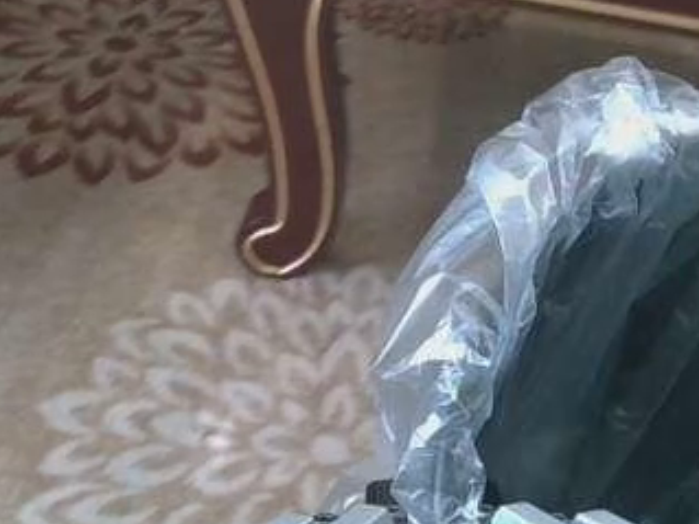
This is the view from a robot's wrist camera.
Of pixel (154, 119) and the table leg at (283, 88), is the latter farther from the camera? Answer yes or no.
no

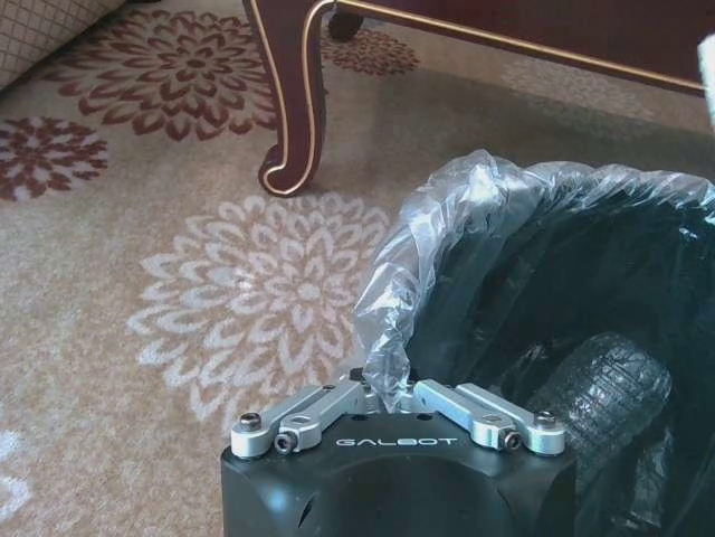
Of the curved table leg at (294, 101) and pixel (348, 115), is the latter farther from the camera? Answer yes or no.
yes

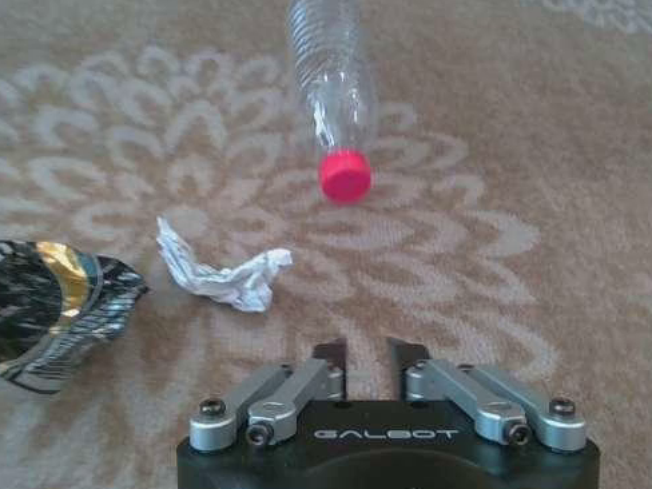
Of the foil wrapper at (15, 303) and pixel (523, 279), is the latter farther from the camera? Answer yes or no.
yes

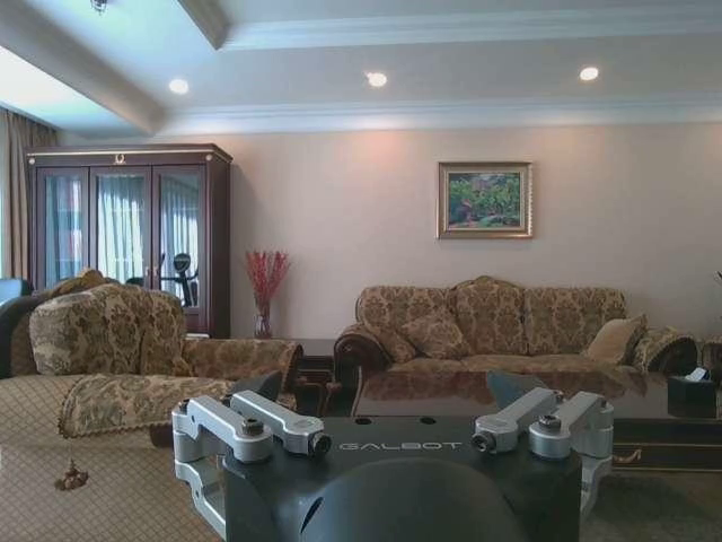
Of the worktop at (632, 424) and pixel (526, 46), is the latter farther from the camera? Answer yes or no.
yes

